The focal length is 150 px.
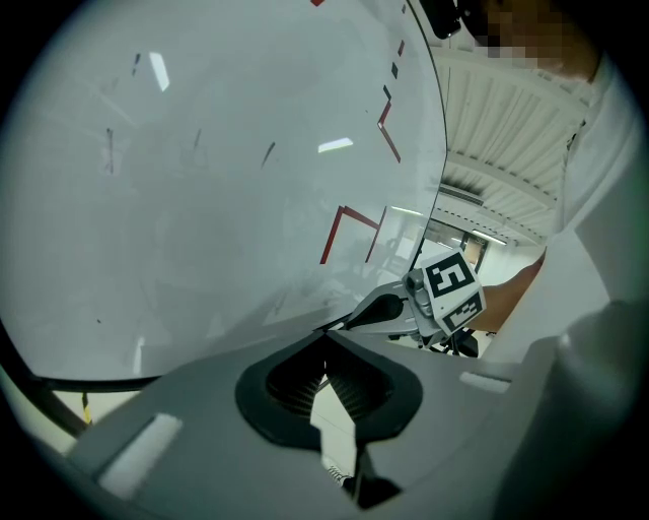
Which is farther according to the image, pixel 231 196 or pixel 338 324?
pixel 338 324

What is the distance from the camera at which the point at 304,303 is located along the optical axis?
0.705 feet

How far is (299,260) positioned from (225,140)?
0.134 meters

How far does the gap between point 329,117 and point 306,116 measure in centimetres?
2.9

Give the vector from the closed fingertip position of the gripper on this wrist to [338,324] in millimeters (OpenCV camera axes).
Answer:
(21, 90, 205)

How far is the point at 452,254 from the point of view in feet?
0.550

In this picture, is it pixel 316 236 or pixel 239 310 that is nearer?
pixel 239 310

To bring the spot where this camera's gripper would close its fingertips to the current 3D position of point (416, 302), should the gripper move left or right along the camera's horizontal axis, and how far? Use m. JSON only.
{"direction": "right", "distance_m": 0.118}

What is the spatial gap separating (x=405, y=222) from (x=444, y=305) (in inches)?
13.41

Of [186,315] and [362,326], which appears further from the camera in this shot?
[362,326]

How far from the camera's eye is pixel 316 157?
0.136 meters

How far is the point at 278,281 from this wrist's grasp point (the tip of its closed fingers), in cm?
8.5

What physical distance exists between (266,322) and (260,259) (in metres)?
0.086

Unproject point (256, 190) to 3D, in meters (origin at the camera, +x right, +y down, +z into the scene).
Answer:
(-0.054, -0.054, 0.110)

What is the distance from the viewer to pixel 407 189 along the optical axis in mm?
340

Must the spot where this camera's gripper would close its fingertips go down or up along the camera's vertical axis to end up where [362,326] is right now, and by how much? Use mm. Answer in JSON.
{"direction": "down", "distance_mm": 48}

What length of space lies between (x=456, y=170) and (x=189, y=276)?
11.164 ft

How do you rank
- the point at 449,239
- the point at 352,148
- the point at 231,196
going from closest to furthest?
the point at 231,196, the point at 352,148, the point at 449,239

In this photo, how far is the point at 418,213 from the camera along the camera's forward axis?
1.669 feet

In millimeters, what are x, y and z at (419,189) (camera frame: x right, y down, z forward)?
(304, -222, 422)

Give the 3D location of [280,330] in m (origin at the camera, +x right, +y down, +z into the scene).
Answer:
(-0.062, 0.101, 0.198)

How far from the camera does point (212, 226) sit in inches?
3.78

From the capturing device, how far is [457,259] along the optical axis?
15.8 centimetres

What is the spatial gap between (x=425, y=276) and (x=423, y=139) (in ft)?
1.319

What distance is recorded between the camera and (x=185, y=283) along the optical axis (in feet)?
0.304

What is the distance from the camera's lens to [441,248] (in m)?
3.292

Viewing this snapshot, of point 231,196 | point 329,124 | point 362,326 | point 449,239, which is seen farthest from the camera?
point 449,239
